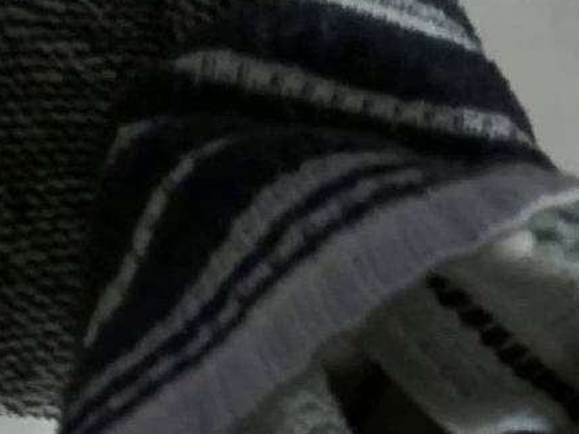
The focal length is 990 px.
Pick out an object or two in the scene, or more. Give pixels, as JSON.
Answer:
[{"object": "towel", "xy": [297, 114]}]

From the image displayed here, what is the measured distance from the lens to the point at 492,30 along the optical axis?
10.66 inches

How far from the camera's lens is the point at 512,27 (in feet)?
0.894

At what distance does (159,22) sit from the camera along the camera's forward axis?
176 millimetres

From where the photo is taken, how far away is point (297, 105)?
6.03 inches
